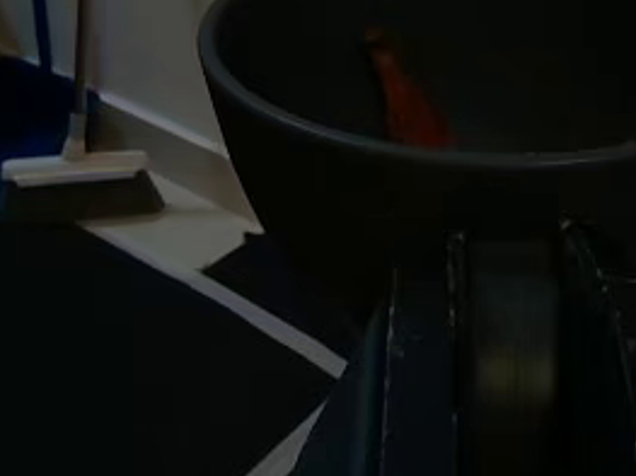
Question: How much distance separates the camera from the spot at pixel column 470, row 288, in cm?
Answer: 9.1

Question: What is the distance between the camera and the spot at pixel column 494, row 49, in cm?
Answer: 19.9

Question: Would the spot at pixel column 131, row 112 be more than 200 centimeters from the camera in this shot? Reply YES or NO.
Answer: NO

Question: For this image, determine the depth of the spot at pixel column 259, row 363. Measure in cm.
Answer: 115.8

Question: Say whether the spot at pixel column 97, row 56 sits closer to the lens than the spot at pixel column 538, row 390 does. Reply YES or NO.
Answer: NO

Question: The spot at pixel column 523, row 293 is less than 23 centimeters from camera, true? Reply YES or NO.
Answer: YES

